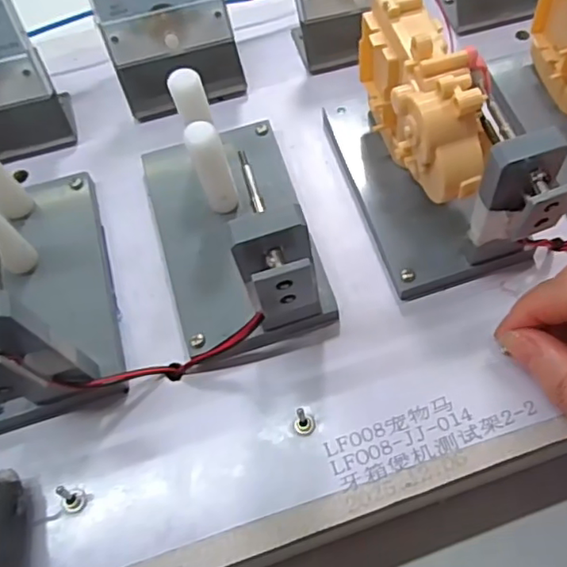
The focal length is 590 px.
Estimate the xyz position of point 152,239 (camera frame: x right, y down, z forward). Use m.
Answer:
(-0.062, -0.021, 0.298)

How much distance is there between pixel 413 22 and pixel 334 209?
3.73 inches

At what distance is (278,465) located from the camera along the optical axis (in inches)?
9.58

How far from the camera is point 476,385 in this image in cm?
24.8

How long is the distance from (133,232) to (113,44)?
0.095 m

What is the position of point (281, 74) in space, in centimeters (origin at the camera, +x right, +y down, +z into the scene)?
(0.1, -12.0, 34.5)

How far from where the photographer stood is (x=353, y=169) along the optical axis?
0.305 metres

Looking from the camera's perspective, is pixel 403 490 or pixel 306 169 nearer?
pixel 403 490

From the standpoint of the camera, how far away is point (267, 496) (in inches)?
9.40

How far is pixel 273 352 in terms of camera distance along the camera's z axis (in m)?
0.266

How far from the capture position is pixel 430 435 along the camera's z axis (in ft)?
0.791

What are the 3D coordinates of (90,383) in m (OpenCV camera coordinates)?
(-0.078, 0.041, 0.251)

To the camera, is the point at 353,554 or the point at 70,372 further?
the point at 353,554

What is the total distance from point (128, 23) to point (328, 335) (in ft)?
0.608

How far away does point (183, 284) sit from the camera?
0.280 metres

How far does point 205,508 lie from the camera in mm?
240

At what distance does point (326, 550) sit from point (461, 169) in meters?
0.193

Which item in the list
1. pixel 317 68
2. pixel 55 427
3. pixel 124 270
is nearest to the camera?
pixel 55 427

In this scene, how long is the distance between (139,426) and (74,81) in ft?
0.692

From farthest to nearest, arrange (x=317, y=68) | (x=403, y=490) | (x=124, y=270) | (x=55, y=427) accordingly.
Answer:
(x=317, y=68) → (x=124, y=270) → (x=55, y=427) → (x=403, y=490)

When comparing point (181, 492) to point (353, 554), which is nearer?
point (181, 492)

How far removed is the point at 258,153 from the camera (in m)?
0.310

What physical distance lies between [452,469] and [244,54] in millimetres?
258
